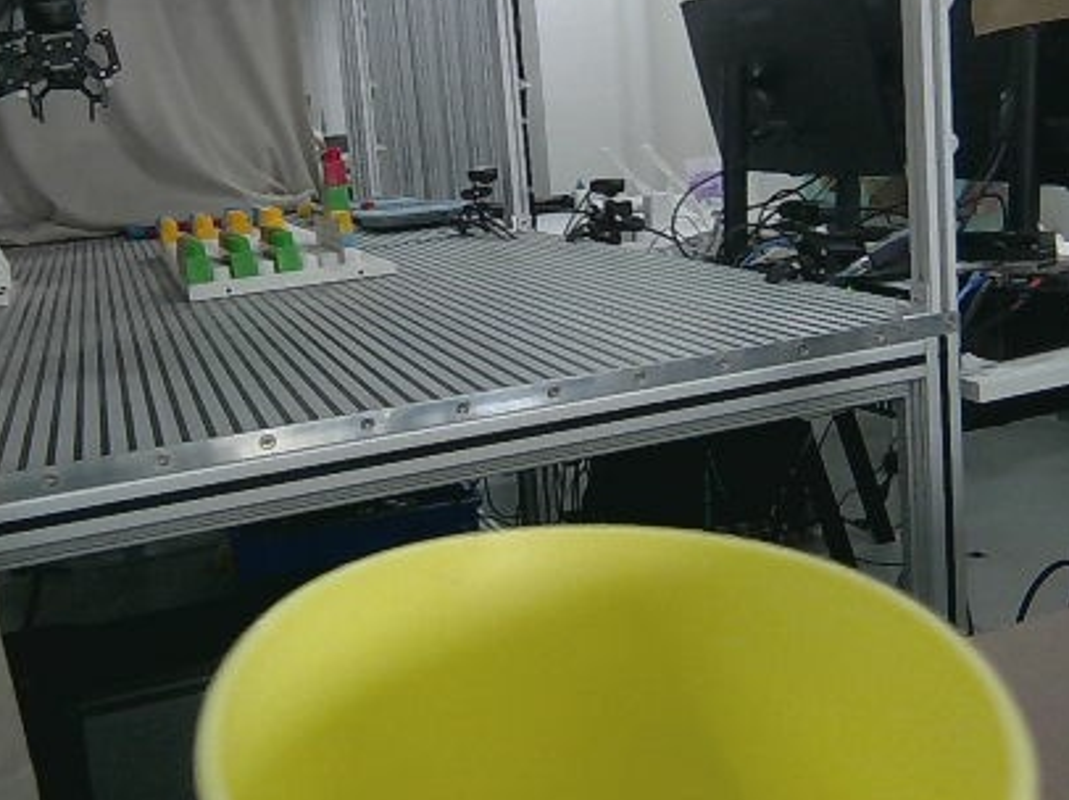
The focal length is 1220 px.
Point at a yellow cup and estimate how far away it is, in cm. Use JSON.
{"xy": [535, 714], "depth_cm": 15.4}
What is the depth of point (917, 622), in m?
0.128
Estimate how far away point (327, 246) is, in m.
1.822
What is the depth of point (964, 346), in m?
1.253
